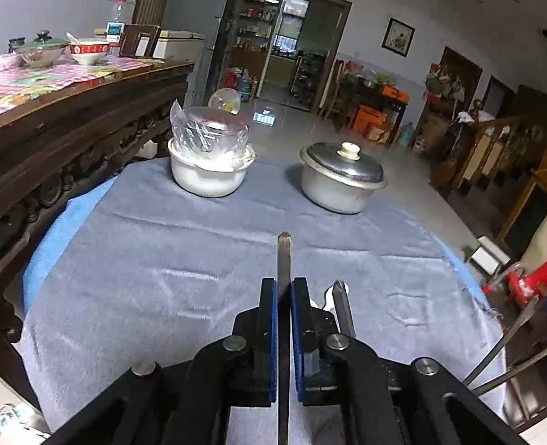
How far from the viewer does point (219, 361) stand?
0.246 ft

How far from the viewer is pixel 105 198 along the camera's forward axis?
1.562 feet

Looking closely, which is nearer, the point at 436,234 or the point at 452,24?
the point at 436,234

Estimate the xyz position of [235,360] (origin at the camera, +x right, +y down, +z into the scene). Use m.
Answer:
(-0.011, 0.040, 0.077)

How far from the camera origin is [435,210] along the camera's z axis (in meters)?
2.526

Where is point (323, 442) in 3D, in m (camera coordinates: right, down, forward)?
(0.049, 0.220, 0.224)

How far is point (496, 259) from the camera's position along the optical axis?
1.623 meters

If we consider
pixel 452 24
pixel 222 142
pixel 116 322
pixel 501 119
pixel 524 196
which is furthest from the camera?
pixel 452 24

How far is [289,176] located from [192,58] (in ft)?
6.218

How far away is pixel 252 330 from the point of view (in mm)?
93

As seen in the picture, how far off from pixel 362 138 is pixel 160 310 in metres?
4.150

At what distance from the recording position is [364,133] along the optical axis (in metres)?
4.098

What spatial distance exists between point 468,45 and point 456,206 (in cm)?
346.8

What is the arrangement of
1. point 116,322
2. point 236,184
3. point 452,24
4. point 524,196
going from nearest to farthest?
point 116,322
point 236,184
point 524,196
point 452,24

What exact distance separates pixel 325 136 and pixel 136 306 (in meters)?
3.473

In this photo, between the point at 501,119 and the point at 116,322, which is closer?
the point at 116,322

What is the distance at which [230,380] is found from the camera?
72mm

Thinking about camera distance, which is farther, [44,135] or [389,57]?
[389,57]

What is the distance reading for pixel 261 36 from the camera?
13.025 ft

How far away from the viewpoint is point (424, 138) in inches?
173.16

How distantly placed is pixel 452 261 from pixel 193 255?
598mm

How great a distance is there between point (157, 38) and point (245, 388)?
4.848ft

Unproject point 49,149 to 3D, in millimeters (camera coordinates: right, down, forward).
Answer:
(-337, -105, 328)
